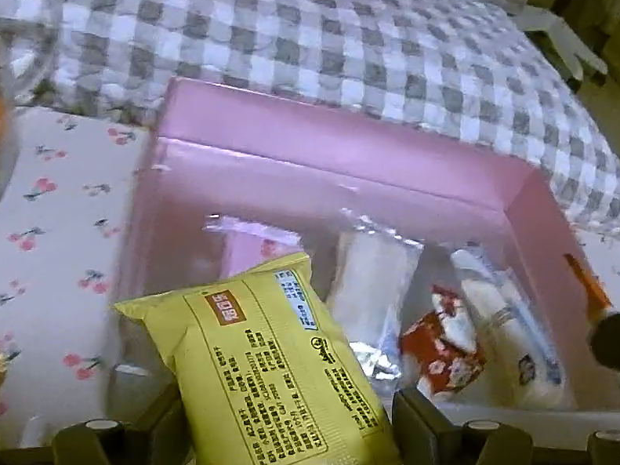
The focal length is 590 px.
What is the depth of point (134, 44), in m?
0.33
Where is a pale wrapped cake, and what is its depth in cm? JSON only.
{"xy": [371, 272], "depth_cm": 28.7}
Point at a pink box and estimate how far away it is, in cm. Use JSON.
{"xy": [336, 139], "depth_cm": 35.7}
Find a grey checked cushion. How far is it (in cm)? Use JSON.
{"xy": [297, 37], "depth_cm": 36.4}
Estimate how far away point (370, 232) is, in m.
0.31
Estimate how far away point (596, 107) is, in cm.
169.3
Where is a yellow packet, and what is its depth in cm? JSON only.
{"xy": [277, 397], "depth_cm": 14.0}
